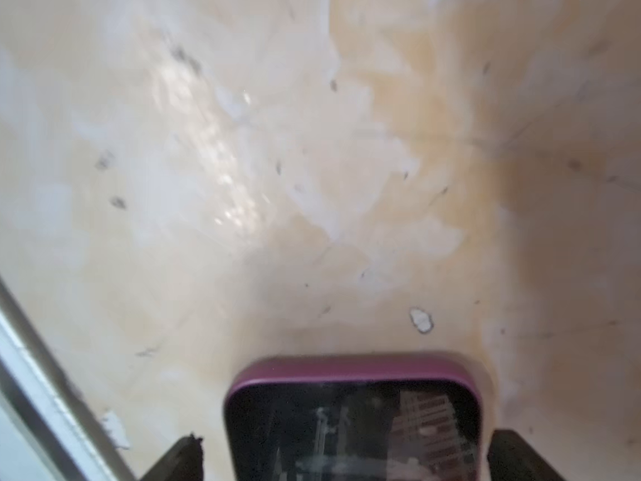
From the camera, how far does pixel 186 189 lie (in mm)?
100

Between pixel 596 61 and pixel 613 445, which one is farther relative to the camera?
pixel 613 445

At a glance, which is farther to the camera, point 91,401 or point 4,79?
point 91,401

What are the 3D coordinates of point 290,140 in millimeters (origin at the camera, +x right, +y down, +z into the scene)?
(-7, -23, 94)

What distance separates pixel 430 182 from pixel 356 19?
0.128ft

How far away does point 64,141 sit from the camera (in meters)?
0.101

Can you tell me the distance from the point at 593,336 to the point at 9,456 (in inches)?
7.34

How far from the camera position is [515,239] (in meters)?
0.094

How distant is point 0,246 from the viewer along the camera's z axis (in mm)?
111

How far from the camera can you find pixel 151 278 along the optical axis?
0.355 ft

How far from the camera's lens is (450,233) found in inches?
3.76

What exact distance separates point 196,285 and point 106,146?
0.040m

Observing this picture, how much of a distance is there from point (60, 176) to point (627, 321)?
15.6cm

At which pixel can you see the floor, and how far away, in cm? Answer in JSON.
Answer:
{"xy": [382, 158], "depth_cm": 9.3}

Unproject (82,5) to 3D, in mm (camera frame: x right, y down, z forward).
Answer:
(-55, -50, 92)

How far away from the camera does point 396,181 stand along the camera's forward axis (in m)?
0.094

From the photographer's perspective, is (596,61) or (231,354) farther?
(231,354)

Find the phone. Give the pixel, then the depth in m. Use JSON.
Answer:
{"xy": [355, 476], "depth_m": 0.105}

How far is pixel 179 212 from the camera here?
0.102m
